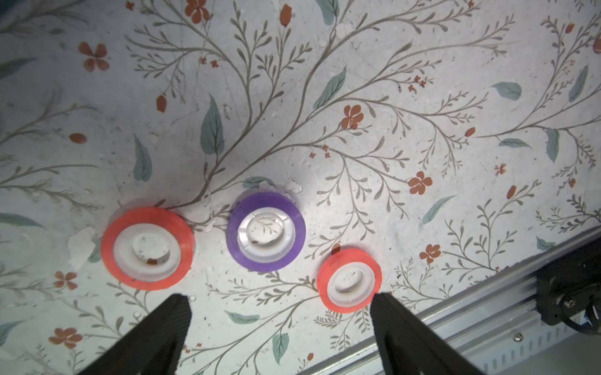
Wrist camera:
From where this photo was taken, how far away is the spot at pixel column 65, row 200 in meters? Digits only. 0.124
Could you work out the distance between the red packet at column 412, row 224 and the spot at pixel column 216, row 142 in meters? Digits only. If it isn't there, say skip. skip
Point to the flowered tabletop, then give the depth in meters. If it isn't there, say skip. column 423, row 97, 0.138 m
